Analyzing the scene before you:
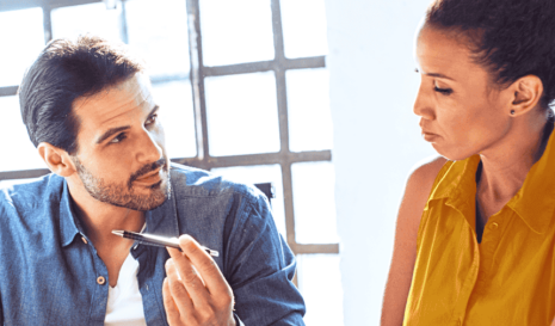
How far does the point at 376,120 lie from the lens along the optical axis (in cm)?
267

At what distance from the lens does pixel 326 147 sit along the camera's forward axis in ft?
10.1

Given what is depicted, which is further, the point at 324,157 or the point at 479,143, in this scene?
the point at 324,157

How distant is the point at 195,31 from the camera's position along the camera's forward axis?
10.3 feet

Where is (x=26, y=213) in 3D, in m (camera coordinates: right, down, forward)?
(-0.54, 0.11, 1.84)

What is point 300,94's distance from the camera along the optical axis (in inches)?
121

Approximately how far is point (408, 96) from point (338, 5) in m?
0.35

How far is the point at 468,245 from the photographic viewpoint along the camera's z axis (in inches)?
60.0

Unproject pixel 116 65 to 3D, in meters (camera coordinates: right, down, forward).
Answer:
(-0.34, -0.21, 1.80)

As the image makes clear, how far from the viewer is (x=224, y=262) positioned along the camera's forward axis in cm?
177

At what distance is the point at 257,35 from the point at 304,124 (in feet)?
1.18

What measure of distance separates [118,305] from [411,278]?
1.90 ft

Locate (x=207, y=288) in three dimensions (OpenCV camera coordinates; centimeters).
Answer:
(-12, 20, 142)

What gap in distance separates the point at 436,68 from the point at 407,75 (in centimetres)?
115

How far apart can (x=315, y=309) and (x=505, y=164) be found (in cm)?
170

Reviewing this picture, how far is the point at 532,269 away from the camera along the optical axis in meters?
1.43

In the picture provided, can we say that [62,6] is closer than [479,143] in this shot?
No

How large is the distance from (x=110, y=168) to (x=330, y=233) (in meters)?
1.44

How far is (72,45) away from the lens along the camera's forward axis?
5.95 ft

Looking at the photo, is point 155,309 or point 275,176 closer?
point 155,309

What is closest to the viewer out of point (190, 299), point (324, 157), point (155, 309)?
point (190, 299)

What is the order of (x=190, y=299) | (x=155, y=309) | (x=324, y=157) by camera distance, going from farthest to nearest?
1. (x=324, y=157)
2. (x=155, y=309)
3. (x=190, y=299)

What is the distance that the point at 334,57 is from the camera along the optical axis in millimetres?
2698
